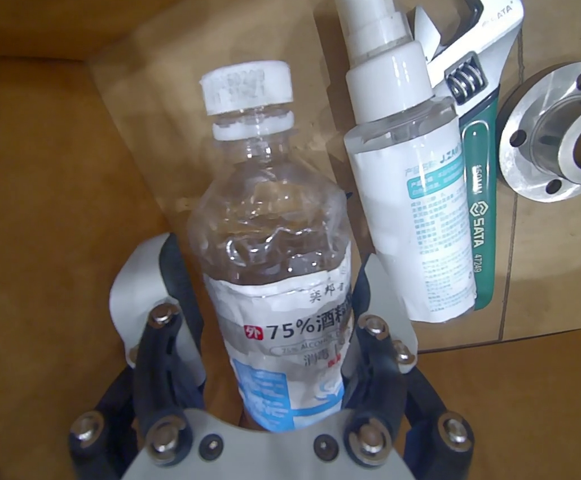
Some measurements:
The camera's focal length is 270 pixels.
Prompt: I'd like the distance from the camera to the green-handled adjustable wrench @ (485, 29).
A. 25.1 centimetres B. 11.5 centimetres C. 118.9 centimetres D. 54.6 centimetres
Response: B

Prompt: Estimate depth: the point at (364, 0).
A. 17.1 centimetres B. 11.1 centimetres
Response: B

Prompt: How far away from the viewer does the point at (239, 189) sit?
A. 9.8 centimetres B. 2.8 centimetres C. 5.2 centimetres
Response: A

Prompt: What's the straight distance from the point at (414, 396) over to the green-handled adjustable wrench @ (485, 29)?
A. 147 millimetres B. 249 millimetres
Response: A

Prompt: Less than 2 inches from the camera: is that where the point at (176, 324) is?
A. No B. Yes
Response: A

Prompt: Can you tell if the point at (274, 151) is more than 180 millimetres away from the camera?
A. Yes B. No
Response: B

